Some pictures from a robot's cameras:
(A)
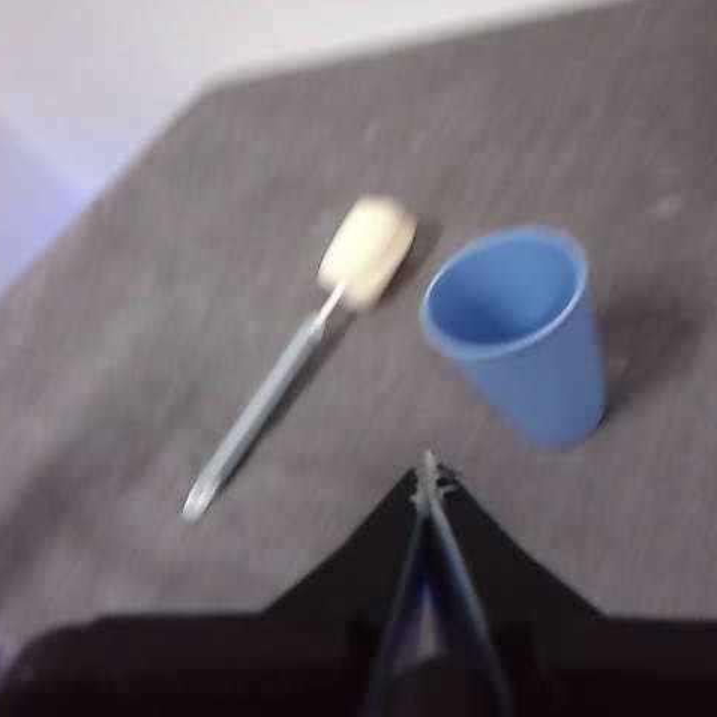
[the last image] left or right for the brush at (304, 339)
Left.
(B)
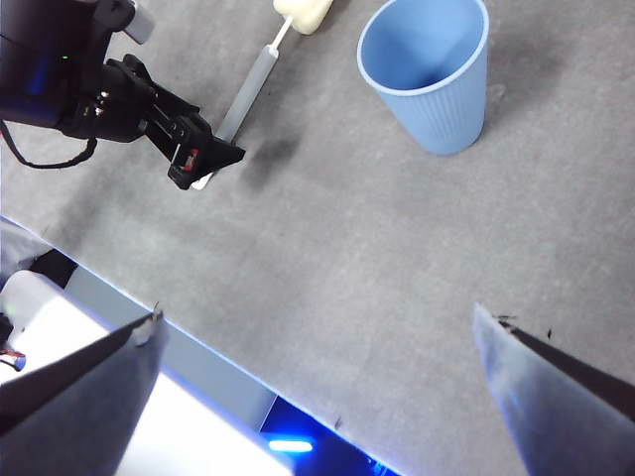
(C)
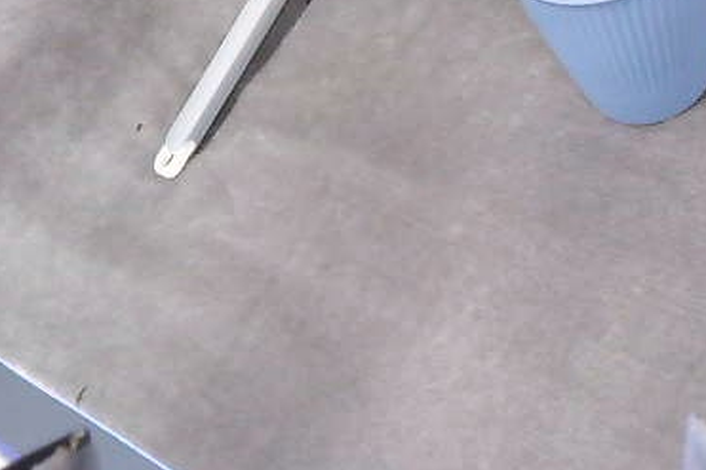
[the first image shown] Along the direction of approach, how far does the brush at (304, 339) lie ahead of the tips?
0.373 meters.
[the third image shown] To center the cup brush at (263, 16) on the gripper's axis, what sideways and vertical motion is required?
Left by 0.075 meters and up by 0.041 meters.
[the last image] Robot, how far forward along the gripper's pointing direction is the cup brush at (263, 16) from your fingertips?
0.383 meters.
